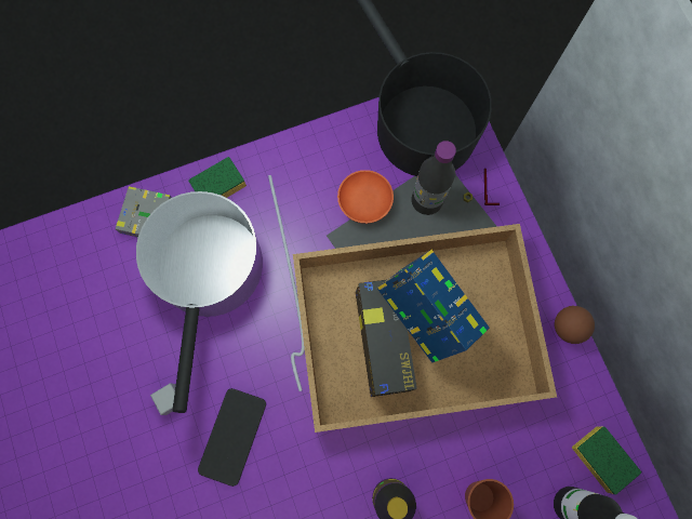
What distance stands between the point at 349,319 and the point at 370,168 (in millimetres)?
295

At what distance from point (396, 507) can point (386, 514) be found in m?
0.03

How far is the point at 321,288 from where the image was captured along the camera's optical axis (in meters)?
1.17

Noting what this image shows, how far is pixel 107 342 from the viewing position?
3.767ft

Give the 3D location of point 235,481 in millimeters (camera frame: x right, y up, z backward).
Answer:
(-187, -374, -1084)

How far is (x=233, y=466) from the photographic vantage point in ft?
3.58

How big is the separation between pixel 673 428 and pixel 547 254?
0.70 meters

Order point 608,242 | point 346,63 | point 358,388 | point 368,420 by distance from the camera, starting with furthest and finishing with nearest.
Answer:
point 346,63
point 608,242
point 358,388
point 368,420

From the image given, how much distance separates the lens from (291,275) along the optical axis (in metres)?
1.17

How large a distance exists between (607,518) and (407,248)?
520 mm

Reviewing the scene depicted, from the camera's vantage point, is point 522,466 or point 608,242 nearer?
point 522,466

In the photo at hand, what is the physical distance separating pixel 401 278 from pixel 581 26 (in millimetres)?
717

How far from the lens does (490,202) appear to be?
1210 mm

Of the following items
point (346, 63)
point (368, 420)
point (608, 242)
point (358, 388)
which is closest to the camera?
point (368, 420)

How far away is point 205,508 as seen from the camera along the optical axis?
3.547 ft

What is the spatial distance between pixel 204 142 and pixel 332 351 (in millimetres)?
1120

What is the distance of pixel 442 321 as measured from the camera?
99.0 cm

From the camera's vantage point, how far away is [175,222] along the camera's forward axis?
1.17m

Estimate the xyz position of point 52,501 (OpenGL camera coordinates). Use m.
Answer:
(-0.494, -0.407, -1.083)

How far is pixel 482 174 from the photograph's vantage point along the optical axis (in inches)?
48.35

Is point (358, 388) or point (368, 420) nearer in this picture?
point (368, 420)

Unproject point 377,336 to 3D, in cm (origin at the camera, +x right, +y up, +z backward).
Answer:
(5.3, -12.9, -107.1)
